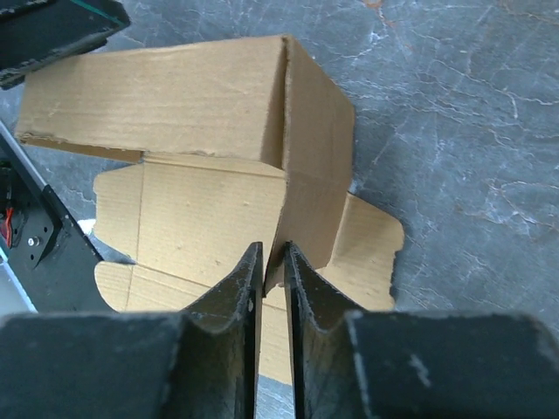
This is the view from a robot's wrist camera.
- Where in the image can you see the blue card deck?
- Not in this picture.
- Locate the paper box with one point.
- (202, 105)
